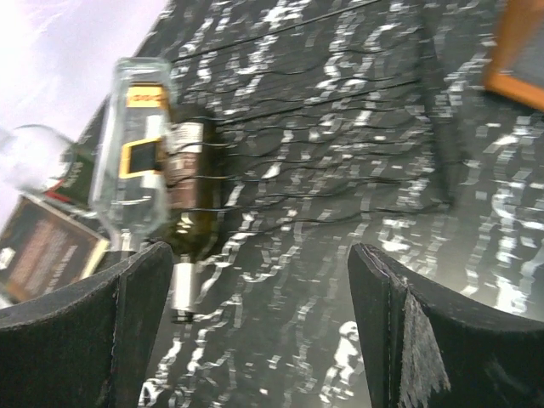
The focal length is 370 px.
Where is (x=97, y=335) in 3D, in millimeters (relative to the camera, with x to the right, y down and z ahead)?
(-41, 31, 87)

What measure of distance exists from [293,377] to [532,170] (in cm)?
36.4

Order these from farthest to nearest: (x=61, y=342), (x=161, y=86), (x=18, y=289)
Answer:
(x=18, y=289), (x=161, y=86), (x=61, y=342)

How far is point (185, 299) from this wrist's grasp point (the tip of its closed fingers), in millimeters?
312

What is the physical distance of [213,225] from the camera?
1.576 ft

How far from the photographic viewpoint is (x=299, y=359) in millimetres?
424

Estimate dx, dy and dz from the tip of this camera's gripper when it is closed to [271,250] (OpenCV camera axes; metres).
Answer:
(0.004, 0.041, 0.333)

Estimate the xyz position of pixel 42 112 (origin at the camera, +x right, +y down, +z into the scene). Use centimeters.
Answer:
(-40.0, -15.9, 64.9)

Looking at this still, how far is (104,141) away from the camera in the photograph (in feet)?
1.306

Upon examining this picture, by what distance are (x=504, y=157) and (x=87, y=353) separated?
0.479 meters

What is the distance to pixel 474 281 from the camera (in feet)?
1.292

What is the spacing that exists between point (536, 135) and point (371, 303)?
43.6 cm

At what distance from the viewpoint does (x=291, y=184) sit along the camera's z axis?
1.665ft

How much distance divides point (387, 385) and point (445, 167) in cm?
40.3

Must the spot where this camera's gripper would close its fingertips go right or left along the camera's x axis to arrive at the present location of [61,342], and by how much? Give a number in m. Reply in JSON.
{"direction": "left", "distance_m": 0.037}

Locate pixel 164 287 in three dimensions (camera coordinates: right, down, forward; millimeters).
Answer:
(-40, 32, 139)

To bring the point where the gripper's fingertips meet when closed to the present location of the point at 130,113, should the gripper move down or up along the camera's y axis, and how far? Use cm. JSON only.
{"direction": "up", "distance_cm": 11.8}

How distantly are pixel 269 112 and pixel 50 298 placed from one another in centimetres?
50.4

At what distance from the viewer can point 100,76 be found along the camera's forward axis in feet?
2.334

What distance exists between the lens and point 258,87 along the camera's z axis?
0.586 meters

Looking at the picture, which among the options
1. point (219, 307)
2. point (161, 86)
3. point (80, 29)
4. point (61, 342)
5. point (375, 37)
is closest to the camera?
point (61, 342)

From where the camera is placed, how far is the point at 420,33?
52.7cm

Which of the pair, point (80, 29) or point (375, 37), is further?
point (80, 29)

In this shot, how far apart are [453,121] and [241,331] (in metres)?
0.378

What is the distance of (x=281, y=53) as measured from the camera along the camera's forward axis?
0.596 meters

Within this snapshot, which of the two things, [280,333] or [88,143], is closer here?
[280,333]
